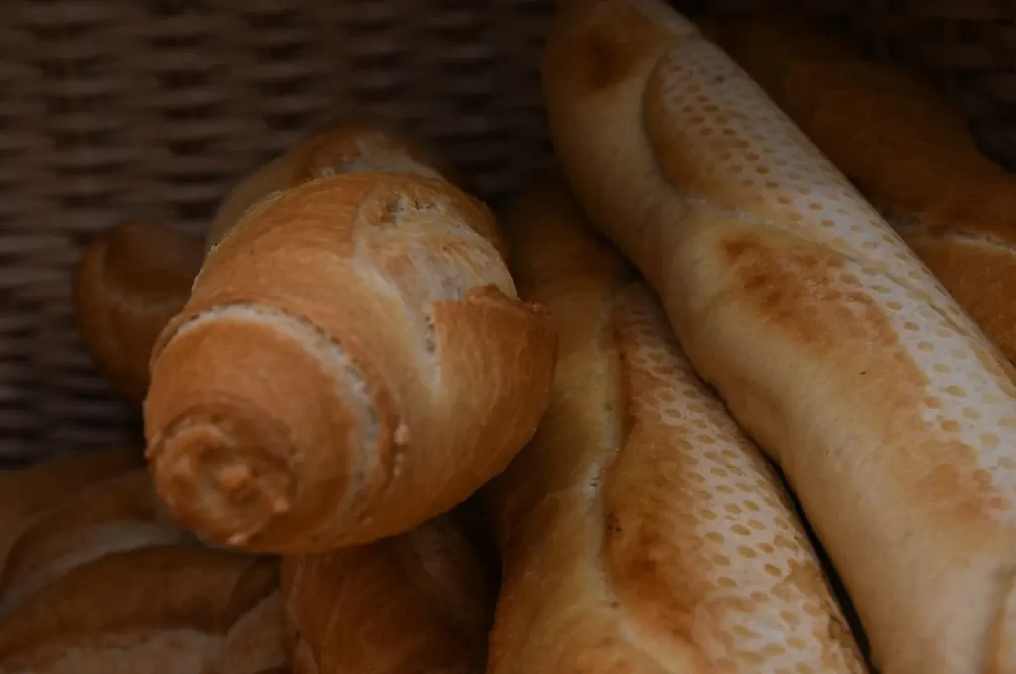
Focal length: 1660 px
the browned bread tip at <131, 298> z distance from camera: 50.8 centimeters
